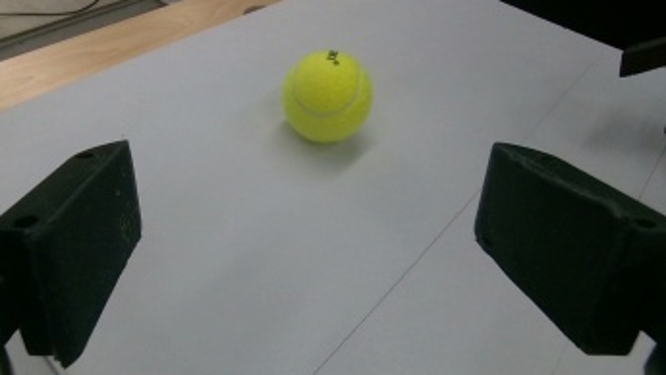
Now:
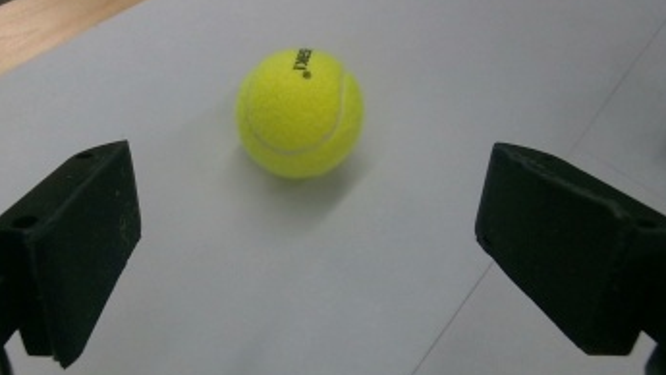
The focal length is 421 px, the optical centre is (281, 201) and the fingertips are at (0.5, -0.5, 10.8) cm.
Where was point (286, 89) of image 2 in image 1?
[322, 71]
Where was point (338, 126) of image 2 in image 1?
[357, 98]
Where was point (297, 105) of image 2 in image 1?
[329, 81]
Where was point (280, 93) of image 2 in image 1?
[318, 73]
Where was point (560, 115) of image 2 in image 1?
[517, 117]
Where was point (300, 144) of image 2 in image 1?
[330, 107]
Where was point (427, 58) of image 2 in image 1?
[417, 78]
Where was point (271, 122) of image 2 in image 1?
[311, 93]
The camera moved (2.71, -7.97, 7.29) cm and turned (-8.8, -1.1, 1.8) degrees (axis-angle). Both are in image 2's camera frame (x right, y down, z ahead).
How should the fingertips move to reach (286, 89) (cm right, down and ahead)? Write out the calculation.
Same point in image 1: (322, 71)
Lens distortion: small
Corrected for the turn = (322, 71) rotated by (8.8, 1.1, -1.8) degrees = (328, -6)
Disparity in y = -6 - 89 = -95 px
Pixels from centre = -6 - 201 = -207 px
Depth = (focal length · move down - pixels from centre · move ahead) / disparity = (421 · (-7.97) - (-207) · 7.29) / (-95) = (-3355.37 - (-1509.03)) / (-95) = -1846.34 / (-95) = 19.4 cm
Right of the camera = (x - centre x) · depth / focal length = (286 - 281) · 19.4 / 421 = 0.2 cm
Down from the camera = (y - centre y) · depth / focal length = (89 - 201) · 19.4 / 421 = -5.2 cm
From the fingertips = (right, down, depth) - fingertips = (0.2, -5.2, 19.4) - (0.5, -0.5, 10.8) = (-0.3, -4.7, 8.6) cm
Between the fingers? no
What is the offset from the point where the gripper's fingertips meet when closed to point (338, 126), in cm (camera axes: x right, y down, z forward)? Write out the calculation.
Same point in image 1: (357, 98)
Lens distortion: small
Corrected for the turn = (357, 98) rotated by (8.8, 1.1, -1.8) degrees = (365, 23)
Disparity in y = 23 - 126 = -103 px
Pixels from centre = 23 - 201 = -178 px
Depth = (focal length · move down - pixels from centre · move ahead) / disparity = (421 · (-7.97) - (-178) · 7.29) / (-103) = (-3355.37 - (-1297.62)) / (-103) = -2057.75 / (-103) = 20.0 cm
Right of the camera = (x - centre x) · depth / focal length = (338 - 281) · 20.0 / 421 = 2.7 cm
Down from the camera = (y - centre y) · depth / focal length = (126 - 201) · 20.0 / 421 = -3.6 cm
From the fingertips = (right, down, depth) - fingertips = (2.7, -3.6, 20.0) - (0.5, -0.5, 10.8) = (2.2, -3.1, 9.2) cm
Between the fingers? no
